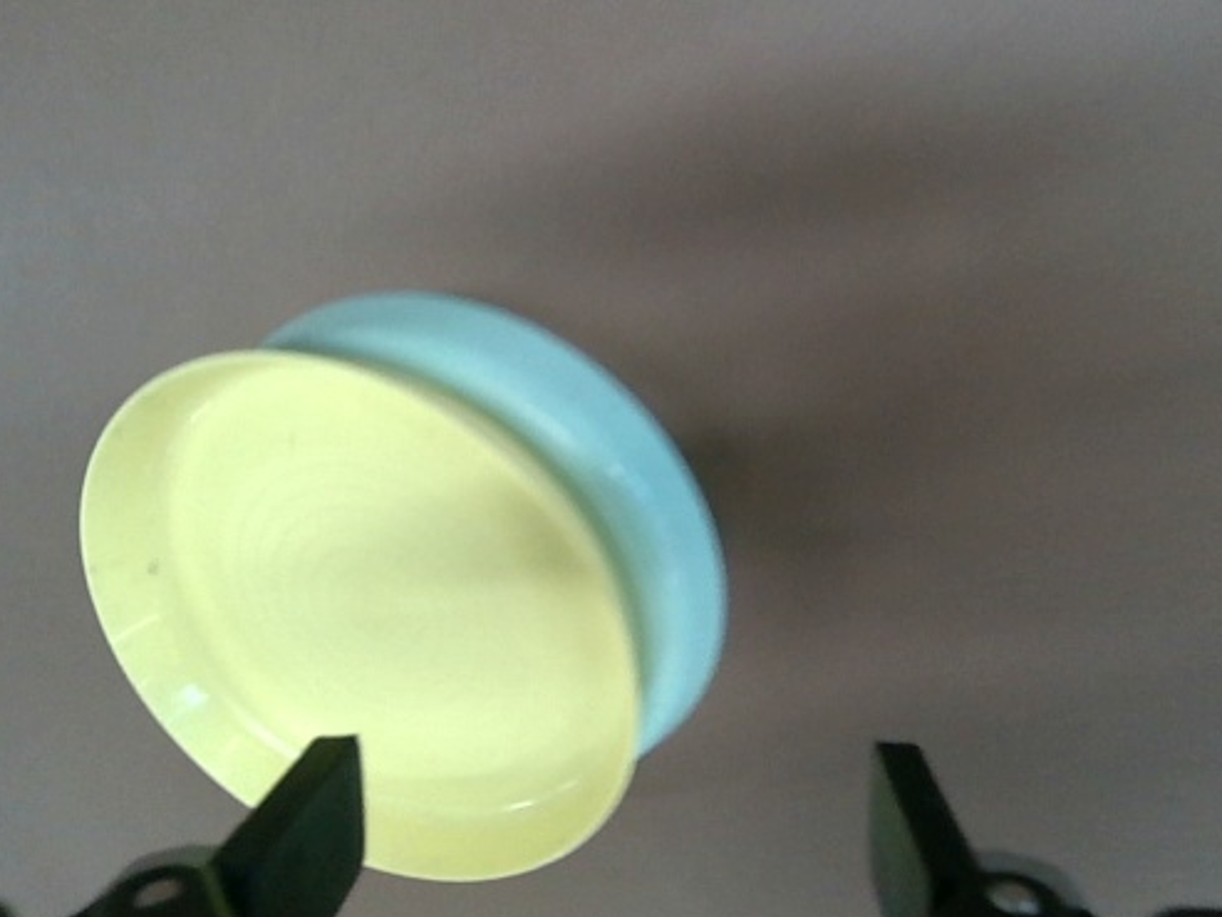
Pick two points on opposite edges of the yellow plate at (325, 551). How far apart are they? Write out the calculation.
Real size ≈ 16.2 cm
Opposite edges: (87, 470), (635, 744)
Size in pixels = √((635 − 87)² + (744 − 470)²) = 613 px
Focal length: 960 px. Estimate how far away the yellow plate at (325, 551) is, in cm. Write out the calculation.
Distance = focal length × real size / size in pixels = 960 × 16.2 / 613 = 25.4 cm
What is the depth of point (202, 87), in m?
0.281
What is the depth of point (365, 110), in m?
0.270
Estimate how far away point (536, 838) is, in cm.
26.4
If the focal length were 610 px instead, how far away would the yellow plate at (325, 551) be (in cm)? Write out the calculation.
Distance = focal length × real size / size in pixels = 610 × 16.2 / 613 = 16.1 cm
